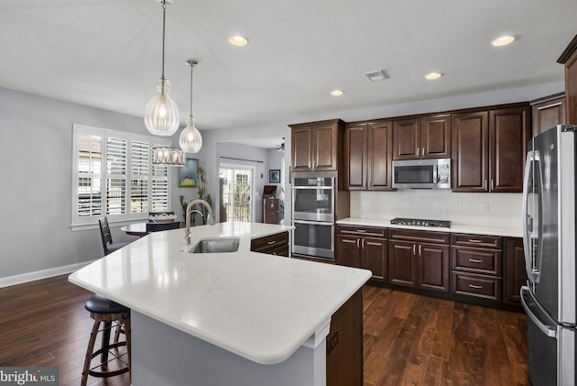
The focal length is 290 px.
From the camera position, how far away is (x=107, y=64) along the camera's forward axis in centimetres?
294

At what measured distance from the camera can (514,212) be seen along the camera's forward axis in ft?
12.0

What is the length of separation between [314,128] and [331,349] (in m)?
3.60

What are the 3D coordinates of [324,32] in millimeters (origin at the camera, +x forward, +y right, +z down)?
(2320, 293, -1297)

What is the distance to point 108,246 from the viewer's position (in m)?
3.74

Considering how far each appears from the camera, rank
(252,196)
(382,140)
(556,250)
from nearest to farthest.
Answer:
(556,250) → (382,140) → (252,196)

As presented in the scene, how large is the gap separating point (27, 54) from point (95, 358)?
2831 mm

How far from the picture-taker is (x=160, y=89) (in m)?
2.01

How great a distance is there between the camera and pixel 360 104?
433 cm

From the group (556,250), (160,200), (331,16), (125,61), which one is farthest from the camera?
(160,200)

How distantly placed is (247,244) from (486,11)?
2441mm

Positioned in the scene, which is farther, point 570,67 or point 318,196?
point 318,196

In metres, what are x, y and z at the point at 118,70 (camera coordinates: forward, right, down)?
(3.08, -1.82, -1.32)

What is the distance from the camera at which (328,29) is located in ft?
7.48

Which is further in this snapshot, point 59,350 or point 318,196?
point 318,196

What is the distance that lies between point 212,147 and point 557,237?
228 inches

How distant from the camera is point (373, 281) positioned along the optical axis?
4035 mm

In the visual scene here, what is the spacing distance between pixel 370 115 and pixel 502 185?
201 cm

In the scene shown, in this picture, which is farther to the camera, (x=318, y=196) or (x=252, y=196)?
(x=252, y=196)

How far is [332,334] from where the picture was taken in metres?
1.33

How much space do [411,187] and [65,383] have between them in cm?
403

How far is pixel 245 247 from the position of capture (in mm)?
2279

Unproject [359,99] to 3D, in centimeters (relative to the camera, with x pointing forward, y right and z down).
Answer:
(409, 101, -133)
